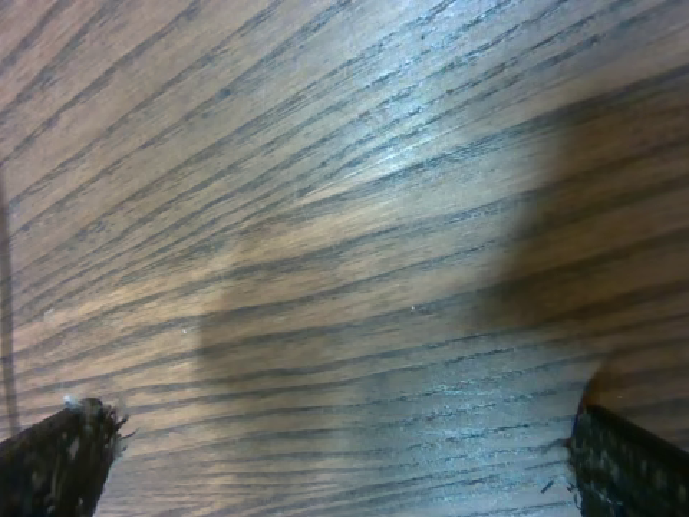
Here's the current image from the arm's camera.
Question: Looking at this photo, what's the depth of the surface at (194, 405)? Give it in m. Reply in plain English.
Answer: The surface at (194, 405) sits about 0.131 m away.

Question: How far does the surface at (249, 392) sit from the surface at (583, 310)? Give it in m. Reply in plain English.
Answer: Straight line: 0.083 m.

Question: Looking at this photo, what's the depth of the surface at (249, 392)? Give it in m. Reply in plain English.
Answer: Roughly 0.123 m.

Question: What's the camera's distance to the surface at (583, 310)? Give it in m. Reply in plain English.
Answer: Looks like 0.089 m.

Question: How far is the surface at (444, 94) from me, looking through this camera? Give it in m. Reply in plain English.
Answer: Looks like 0.086 m.

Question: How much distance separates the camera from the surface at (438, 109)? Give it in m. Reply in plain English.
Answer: Close to 0.087 m.

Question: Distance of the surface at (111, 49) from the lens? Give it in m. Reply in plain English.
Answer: Its depth is about 0.106 m.

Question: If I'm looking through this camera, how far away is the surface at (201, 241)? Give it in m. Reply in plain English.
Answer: Approximately 0.114 m.

